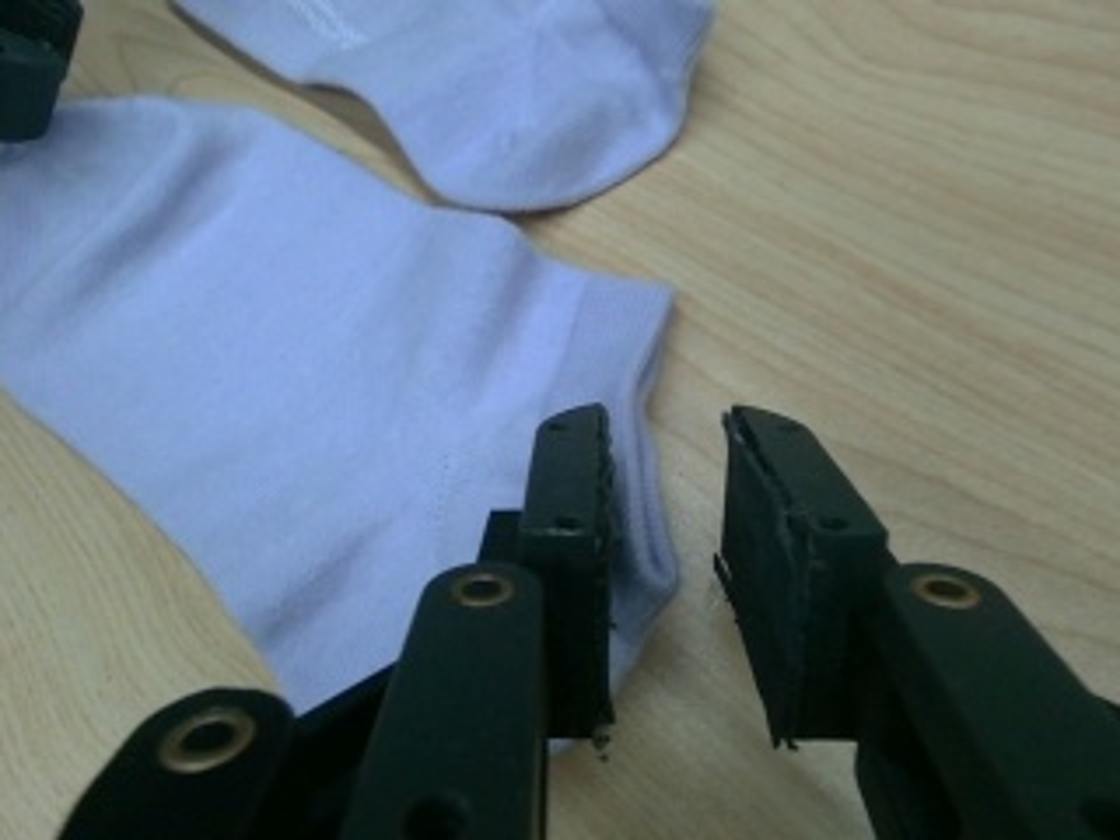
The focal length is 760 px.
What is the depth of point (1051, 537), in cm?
11.8
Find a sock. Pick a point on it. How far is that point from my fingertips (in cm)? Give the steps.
Where the fingertips would meet: pixel (660, 463), depth: about 11.2 cm
Sock: pixel (295, 341), depth: about 14.2 cm
Ahead = object depth - fingertip depth = 14.2 - 11.2 = 3.0 cm
Right of the fingertips: about -6.6 cm
Down from the fingertips: about -2.1 cm
Straight-line distance = sqrt(ahead^2 + right^2 + down^2) = sqrt(3.0^2 + (-6.6)^2 + (-2.1)^2) = 7.5 cm
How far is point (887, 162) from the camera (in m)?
0.15
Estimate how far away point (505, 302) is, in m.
0.13
